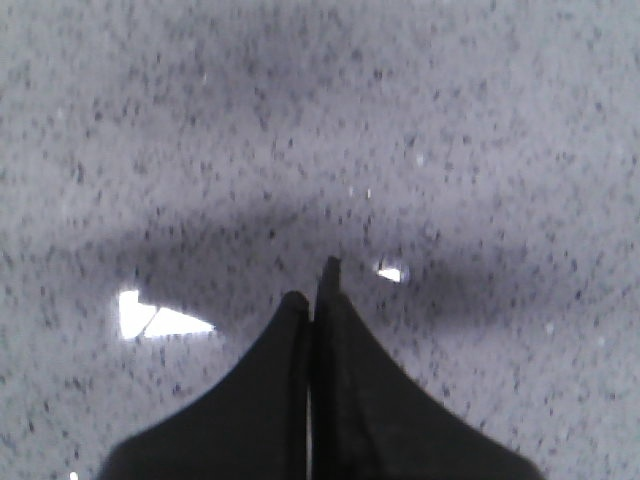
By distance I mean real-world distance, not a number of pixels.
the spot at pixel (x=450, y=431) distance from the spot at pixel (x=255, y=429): 2.6 cm.
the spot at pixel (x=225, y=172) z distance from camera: 16.3 cm.
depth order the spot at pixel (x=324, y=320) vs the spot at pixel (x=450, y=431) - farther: The spot at pixel (x=324, y=320).
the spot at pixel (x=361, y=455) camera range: 6.4 cm.
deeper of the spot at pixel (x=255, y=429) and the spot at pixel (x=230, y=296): The spot at pixel (x=230, y=296).
